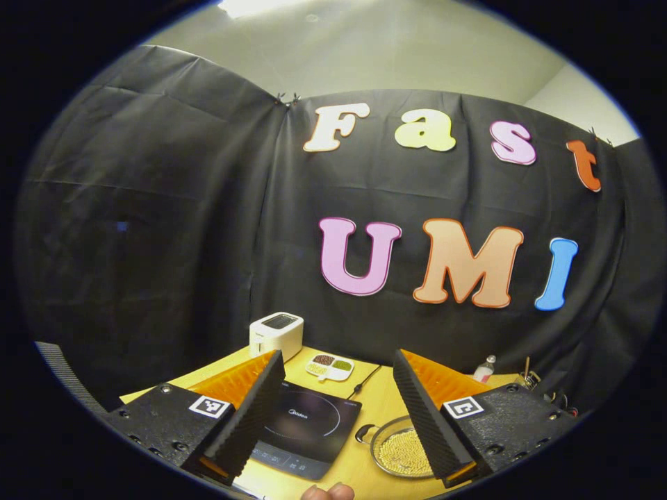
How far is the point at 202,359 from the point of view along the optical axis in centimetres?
68.9

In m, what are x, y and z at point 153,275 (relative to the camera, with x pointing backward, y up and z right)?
(-0.522, -0.087, -0.561)

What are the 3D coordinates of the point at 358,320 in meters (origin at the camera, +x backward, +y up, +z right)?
(-0.756, -0.287, 0.090)

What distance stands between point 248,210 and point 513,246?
999 mm

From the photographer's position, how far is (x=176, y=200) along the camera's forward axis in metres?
0.572

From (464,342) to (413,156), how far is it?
29.67 inches

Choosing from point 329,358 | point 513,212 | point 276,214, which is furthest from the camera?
point 276,214

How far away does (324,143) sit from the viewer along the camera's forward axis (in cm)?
83.0

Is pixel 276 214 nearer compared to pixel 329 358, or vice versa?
pixel 329 358

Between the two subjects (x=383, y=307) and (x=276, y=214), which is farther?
(x=276, y=214)

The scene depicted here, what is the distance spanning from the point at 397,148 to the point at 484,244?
18.74 inches

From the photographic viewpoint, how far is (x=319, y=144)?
0.840m

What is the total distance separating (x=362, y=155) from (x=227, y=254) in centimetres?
67.6

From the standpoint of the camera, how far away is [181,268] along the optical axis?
2.047ft

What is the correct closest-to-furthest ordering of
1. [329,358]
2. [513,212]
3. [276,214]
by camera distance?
[513,212] < [329,358] < [276,214]

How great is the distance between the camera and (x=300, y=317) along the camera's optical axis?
79.4cm

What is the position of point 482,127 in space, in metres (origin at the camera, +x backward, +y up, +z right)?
(-0.550, 0.510, 0.534)

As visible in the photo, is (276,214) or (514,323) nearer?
(514,323)

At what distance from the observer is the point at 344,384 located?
1.921 feet

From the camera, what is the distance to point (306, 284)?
84.2 cm

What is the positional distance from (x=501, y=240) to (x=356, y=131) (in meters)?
0.700

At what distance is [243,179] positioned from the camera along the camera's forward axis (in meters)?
0.834

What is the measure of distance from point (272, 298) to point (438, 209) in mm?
756
